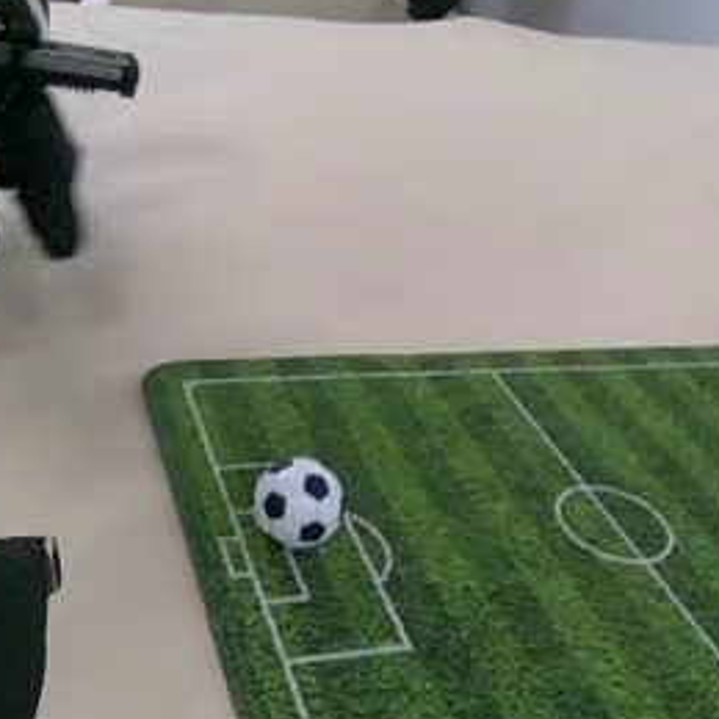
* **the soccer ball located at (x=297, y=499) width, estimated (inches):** 0.8
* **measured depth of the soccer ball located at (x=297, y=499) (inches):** 10.0
